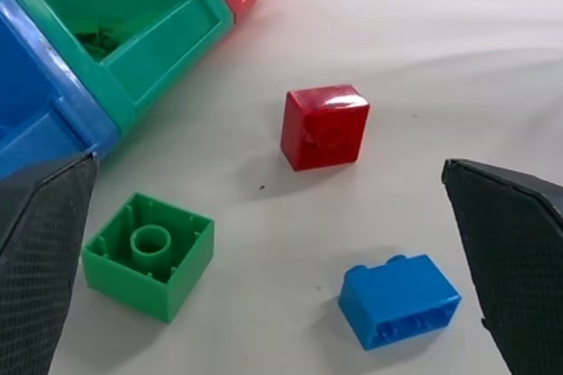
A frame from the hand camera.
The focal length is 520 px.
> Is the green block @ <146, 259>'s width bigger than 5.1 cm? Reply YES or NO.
NO
